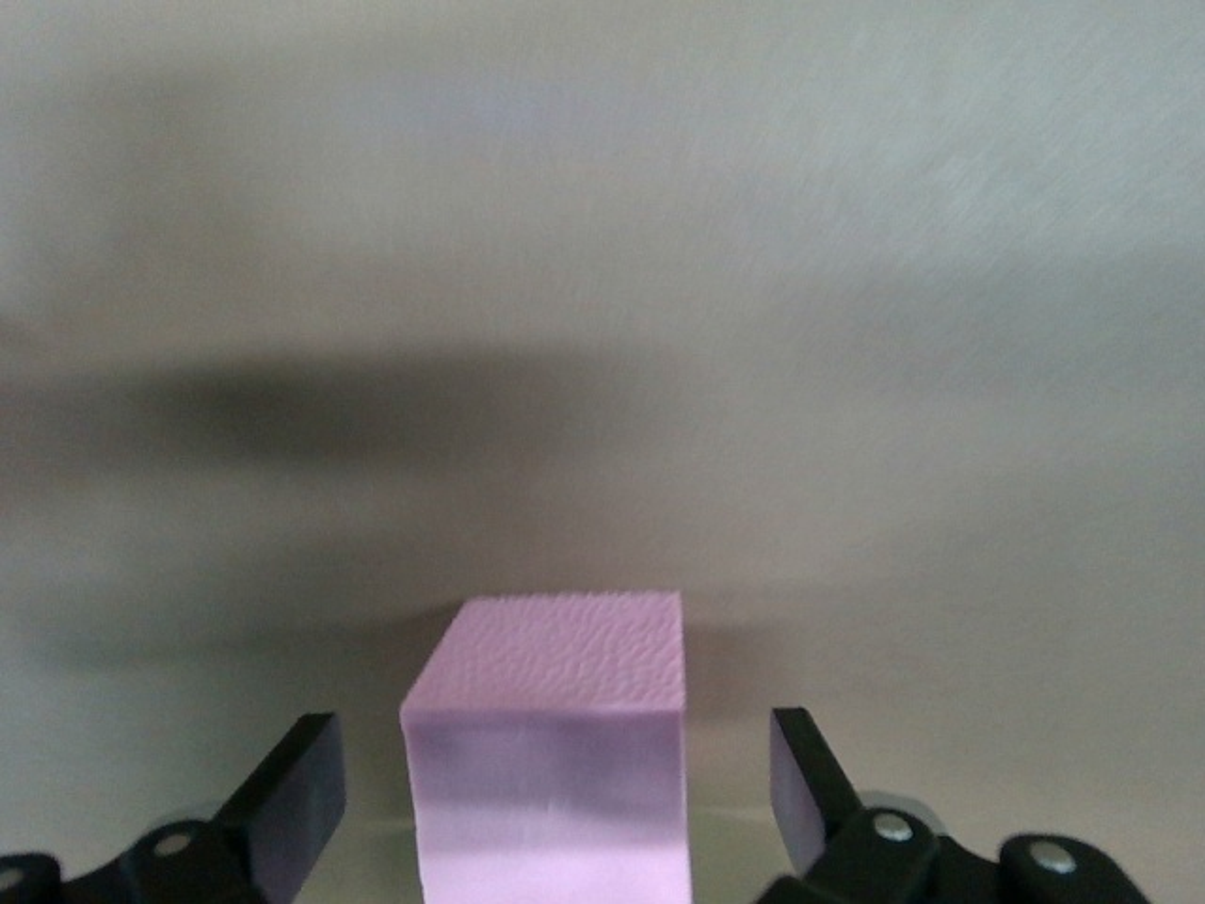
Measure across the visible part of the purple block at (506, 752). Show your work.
Physical span ~ 5.4 cm
Endpoints: (408, 755), (683, 747)
Apparent span = sqrt((683 - 408)**2 + (755 - 747)**2) = 275 px
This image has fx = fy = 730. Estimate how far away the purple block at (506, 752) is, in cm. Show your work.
Depth = focal length * physical span / apparent span = 730 * 5.4 / 275 = 14.3 cm
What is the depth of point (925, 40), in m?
0.16
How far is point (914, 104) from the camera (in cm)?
16.5
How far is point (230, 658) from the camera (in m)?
0.21
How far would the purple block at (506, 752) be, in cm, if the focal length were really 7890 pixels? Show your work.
Depth = focal length * physical span / apparent span = 7890 * 5.4 / 275 = 154.9 cm
